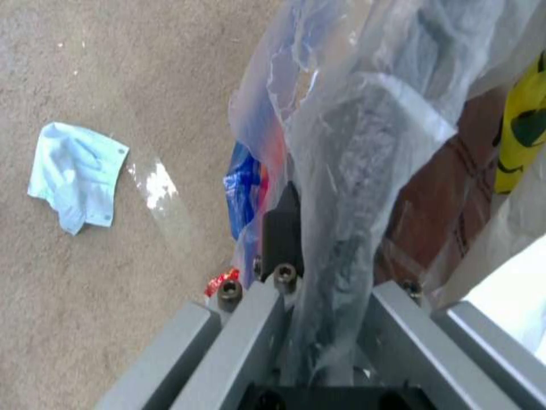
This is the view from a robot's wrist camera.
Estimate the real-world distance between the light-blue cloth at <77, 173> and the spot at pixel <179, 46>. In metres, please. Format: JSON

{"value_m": 0.188}

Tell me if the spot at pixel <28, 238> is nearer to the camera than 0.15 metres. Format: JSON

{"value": false}

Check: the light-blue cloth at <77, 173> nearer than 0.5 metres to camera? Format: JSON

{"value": true}

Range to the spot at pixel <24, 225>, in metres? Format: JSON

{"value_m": 0.356}

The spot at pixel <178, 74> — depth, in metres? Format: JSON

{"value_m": 0.397}

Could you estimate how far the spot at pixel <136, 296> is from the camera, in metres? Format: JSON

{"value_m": 0.376}

